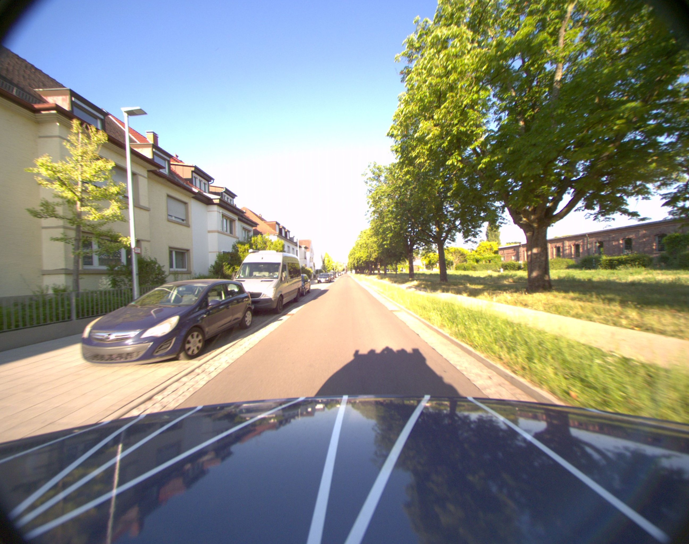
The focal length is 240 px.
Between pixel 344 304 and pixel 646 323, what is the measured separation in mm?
9030

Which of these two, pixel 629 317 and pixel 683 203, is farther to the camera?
pixel 683 203

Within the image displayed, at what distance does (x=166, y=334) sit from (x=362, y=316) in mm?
5545

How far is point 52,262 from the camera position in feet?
26.6

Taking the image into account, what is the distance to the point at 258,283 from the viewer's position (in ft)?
30.7

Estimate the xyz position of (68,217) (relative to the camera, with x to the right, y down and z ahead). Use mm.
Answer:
(-9544, -1976, 8321)

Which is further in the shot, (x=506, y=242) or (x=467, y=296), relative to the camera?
(x=506, y=242)

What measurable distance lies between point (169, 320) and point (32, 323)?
4.33 metres

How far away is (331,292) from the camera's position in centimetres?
1920

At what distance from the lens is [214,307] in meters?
5.52

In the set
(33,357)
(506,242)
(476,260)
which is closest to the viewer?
(33,357)

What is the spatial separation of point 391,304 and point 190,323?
8.45m

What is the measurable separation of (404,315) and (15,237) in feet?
41.2

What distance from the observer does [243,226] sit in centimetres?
2384

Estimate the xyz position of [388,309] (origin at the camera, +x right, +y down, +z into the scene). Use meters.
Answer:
(1.73, 1.41, 9.79)

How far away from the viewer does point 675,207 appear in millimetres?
9110

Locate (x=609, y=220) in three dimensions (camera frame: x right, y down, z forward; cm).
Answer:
(1338, -276, 1226)

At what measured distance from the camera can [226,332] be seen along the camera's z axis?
591 centimetres

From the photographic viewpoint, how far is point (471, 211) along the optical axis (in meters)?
14.2

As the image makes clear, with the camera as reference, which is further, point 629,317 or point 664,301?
point 664,301

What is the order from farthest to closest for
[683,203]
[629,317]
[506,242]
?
[506,242] → [683,203] → [629,317]

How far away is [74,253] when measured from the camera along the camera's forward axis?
23.9 ft

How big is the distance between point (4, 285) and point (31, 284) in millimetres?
613
